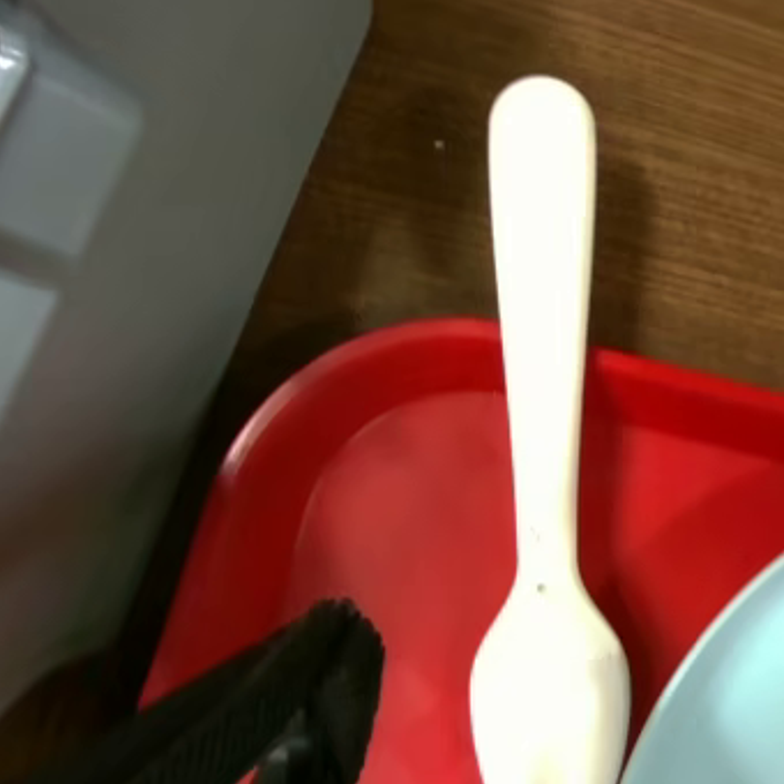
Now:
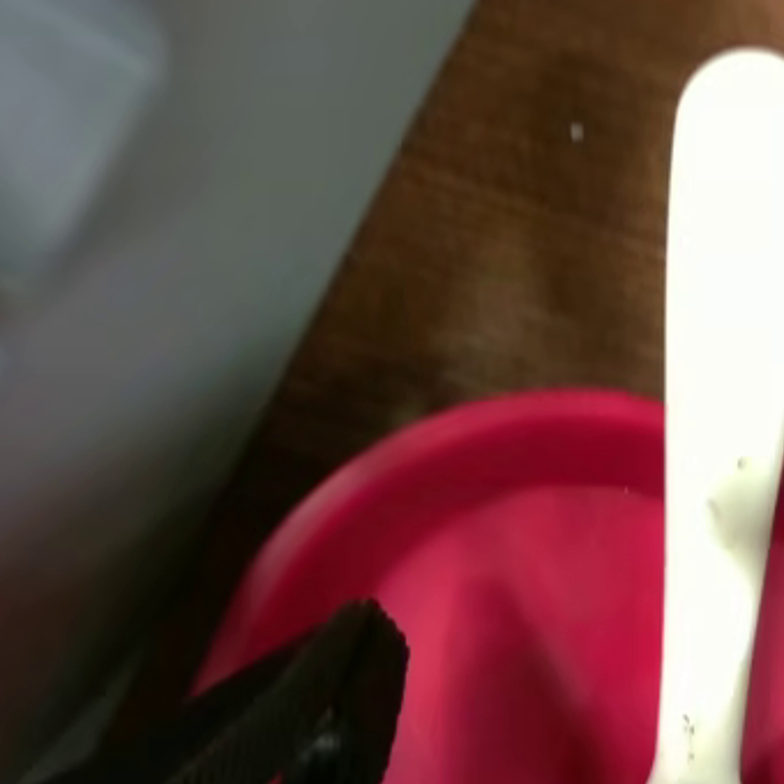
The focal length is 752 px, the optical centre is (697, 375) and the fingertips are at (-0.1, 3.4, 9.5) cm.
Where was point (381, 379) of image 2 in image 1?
[313, 333]
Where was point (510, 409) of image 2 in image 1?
[396, 335]
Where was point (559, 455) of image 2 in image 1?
[436, 369]
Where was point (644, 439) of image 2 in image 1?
[493, 350]
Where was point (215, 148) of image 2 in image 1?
[178, 178]
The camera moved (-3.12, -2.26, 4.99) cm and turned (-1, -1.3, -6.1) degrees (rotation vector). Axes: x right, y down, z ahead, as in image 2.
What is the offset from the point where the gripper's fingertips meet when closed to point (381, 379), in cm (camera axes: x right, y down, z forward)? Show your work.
Same point in image 1: (313, 333)
Lens distortion: small
Corrected for the turn = (313, 333) rotated by (1, 1.3, 6.1) degrees = (341, 281)
Disparity in y = 281 - 379 = -98 px
Pixels from centre = 281 - 375 = -94 px
Depth = (focal length × move down - pixels from centre × move ahead) / disparity = (752 × (-2.26) - (-94) × 4.99) / (-98) = (-1699.52 - (-469.06)) / (-98) = -1230.46 / (-98) = 12.6 cm
Right of the camera = (x - centre x) × depth / focal length = (381 - 697) × 12.6 / 752 = -5.3 cm
Down from the camera = (y - centre y) × depth / focal length = (379 - 375) × 12.6 / 752 = 0.1 cm
Offset = (right, down, depth) - fingertips = (-5.3, 0.1, 12.6) - (-0.1, 3.4, 9.5) = (-5.2, -3.3, 3.1) cm
Between the fingers? no
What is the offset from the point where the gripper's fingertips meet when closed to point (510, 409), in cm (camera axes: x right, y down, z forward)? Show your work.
Same point in image 1: (396, 335)
Lens distortion: small
Corrected for the turn = (396, 335) rotated by (1, 1.3, 6.1) degrees = (422, 292)
Disparity in y = 292 - 409 = -117 px
Pixels from centre = 292 - 375 = -83 px
Depth = (focal length × move down - pixels from centre × move ahead) / disparity = (752 × (-2.26) - (-83) × 4.99) / (-117) = (-1699.52 - (-414.17)) / (-117) = -1285.35 / (-117) = 11.0 cm
Right of the camera = (x - centre x) × depth / focal length = (510 - 697) × 11.0 / 752 = -2.7 cm
Down from the camera = (y - centre y) × depth / focal length = (409 - 375) × 11.0 / 752 = 0.5 cm
Offset = (right, down, depth) - fingertips = (-2.7, 0.5, 11.0) - (-0.1, 3.4, 9.5) = (-2.6, -2.9, 1.5) cm
Between the fingers? no
